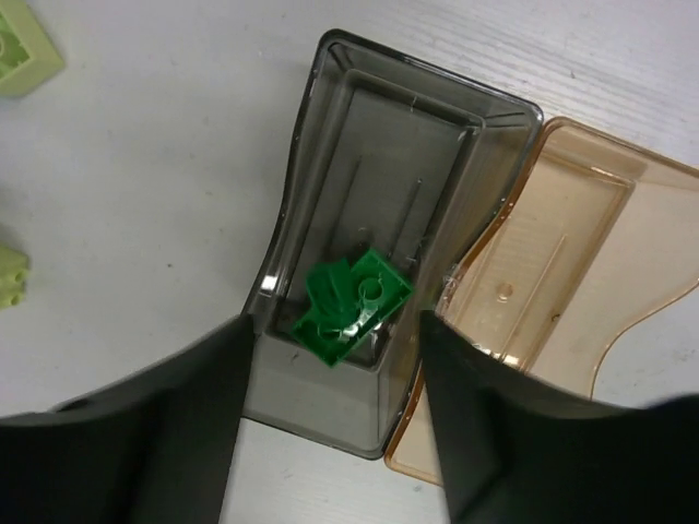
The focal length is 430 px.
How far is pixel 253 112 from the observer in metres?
0.212

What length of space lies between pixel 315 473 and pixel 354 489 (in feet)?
0.093

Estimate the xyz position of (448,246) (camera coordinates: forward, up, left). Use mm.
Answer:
(222, 10, -50)

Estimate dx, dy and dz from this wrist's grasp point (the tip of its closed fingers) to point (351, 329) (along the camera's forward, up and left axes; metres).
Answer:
(0.075, -0.014, -0.005)

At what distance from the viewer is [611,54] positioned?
0.634ft

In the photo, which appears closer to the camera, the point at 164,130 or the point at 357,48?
the point at 357,48

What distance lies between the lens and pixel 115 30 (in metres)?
0.204

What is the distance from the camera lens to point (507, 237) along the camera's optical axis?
22.2 cm

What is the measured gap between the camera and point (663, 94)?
19.7cm

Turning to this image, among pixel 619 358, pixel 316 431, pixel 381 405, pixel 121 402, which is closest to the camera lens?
pixel 121 402

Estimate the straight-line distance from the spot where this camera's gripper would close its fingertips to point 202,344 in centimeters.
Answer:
5.0

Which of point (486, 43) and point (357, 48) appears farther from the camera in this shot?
point (486, 43)

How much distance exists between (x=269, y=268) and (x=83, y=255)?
0.113m

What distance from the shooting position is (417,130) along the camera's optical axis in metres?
0.209

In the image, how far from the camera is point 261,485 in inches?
11.19

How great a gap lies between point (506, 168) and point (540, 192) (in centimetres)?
6.9

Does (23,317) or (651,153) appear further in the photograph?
(23,317)

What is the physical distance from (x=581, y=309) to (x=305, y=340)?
14.9 centimetres

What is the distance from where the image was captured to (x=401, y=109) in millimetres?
206

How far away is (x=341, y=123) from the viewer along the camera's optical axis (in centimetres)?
21.1

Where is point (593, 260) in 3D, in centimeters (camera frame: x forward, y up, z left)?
(22.2, 0.3, -12.6)

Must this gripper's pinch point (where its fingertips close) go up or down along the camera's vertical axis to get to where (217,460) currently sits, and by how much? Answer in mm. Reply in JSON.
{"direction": "down", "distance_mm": 28}

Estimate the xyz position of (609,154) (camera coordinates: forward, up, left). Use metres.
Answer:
(0.206, 0.053, -0.125)

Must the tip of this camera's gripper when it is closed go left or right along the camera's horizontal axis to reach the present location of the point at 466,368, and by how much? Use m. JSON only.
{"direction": "right", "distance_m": 0.030}

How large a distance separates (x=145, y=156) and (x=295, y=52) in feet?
0.307

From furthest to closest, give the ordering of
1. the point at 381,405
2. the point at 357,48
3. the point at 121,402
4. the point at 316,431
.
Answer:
the point at 381,405, the point at 316,431, the point at 357,48, the point at 121,402

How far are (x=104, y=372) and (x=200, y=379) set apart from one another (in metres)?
0.215
